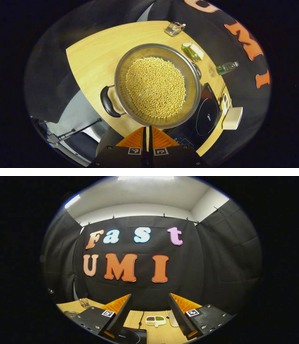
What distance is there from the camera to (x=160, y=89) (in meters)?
0.241

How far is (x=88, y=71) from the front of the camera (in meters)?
0.195

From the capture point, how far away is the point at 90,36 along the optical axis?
0.759 feet

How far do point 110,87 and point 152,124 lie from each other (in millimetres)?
155

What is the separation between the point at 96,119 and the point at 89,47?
30.50 inches

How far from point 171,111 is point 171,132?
0.071 metres

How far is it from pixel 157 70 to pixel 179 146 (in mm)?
235

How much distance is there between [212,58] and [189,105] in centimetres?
51.1

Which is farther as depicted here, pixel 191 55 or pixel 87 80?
pixel 191 55

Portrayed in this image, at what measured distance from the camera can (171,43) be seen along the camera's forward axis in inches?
14.33

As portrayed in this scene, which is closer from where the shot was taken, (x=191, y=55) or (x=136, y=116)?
(x=136, y=116)

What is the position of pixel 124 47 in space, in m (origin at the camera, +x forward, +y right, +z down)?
(0.265, -0.090, -0.153)

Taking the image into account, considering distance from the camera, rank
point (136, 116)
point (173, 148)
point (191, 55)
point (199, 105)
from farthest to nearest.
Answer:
point (191, 55)
point (199, 105)
point (136, 116)
point (173, 148)

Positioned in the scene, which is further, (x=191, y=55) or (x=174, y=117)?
(x=191, y=55)

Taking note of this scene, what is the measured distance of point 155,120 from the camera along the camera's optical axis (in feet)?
0.639

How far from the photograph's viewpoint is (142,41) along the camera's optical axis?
1.000ft

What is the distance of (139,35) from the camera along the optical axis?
317 mm

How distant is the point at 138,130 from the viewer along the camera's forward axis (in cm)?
11.2

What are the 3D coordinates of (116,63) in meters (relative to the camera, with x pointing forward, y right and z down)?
(0.235, -0.103, -0.076)

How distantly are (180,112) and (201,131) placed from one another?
0.479 feet

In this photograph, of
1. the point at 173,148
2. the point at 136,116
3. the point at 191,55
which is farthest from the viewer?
the point at 191,55

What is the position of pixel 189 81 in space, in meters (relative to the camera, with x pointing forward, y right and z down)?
(0.250, 0.134, -0.010)

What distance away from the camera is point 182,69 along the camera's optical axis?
10.34 inches
